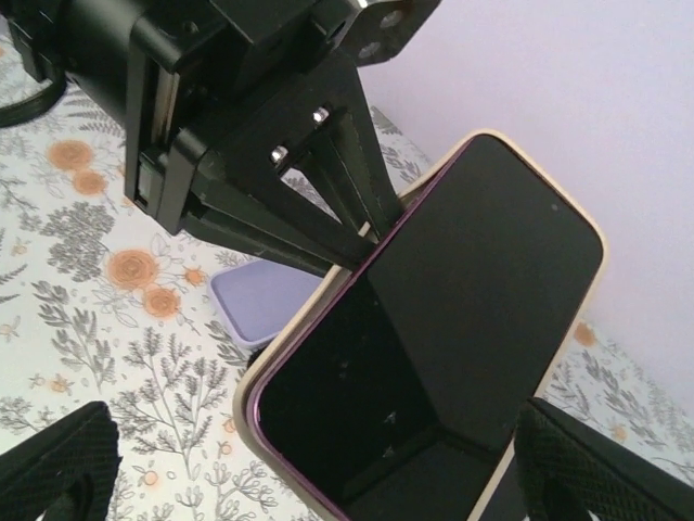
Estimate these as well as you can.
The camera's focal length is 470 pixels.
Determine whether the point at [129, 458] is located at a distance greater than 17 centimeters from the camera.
yep

